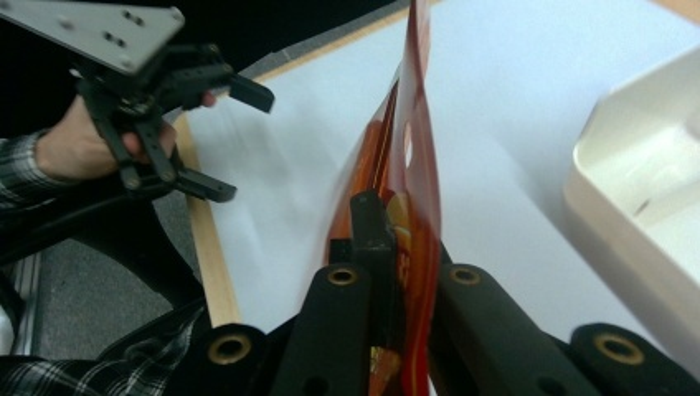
[request] At what distance from the camera does the tray at (644, 188) appear (cm)? A rough figure will do.
[reply] Around 28 cm.
[request] If you measured from the camera, how much farther would the spot at (113, 281) be than the spot at (499, 197) (cm)? A rough figure will do.
[reply] By about 87 cm.
[request] Say which is more distant from the camera: the spot at (200, 58) or the spot at (91, 98).
[reply] The spot at (200, 58) is deeper.
[request] Tell me how far into the scene the spot at (539, 289) sits, measured from the camera. Give it in cm. A rough figure will do.
[reply] About 26 cm.
[request] What's the depth of the spot at (636, 122) in this frame (cm)? A rough figure will do.
[reply] 26 cm or so.
[request] So how far away from us is the spot at (174, 55) in this picture (cm)? A rough figure will do.
[reply] About 28 cm.
